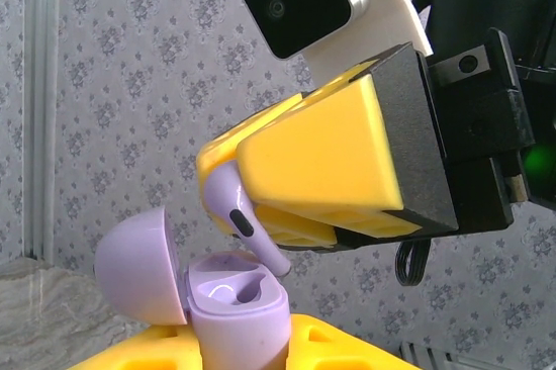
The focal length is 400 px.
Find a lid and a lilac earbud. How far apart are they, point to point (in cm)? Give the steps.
Lid: pixel (136, 258), depth ≈ 8.0 cm
Lilac earbud: pixel (226, 199), depth ≈ 10.0 cm
Gap across the image ≈ 2.1 cm
Depth gap = 10.0 - 8.0 = 2.0 cm
Straight-line distance = √(gap across the image² + depth gap²) = √(2.1² + 2.0²) = 2.9 cm
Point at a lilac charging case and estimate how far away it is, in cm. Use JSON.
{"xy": [228, 295], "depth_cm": 9.0}
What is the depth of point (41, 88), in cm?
72.8
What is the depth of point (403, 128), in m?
0.11
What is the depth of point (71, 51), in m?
0.72
